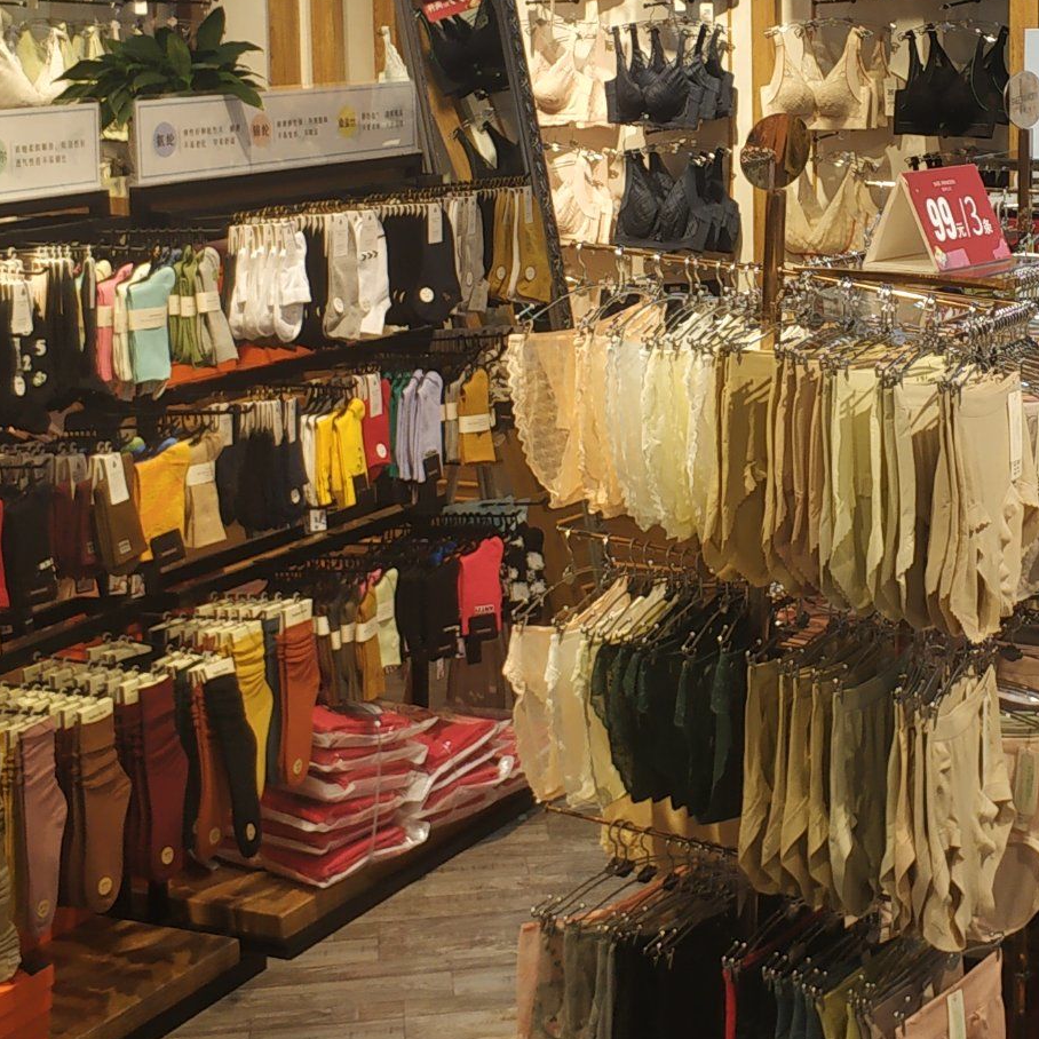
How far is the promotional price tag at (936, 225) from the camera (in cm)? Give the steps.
Opposite edges: (865, 250), (1009, 250)
Physical span ≈ 17.7 cm
Span in the image = 1009 - 865 = 144 px
Focal length ≈ 2440 px
Depth = focal length × physical span / span in the image = 2440 × 17.7 / 144 = 299.9 cm
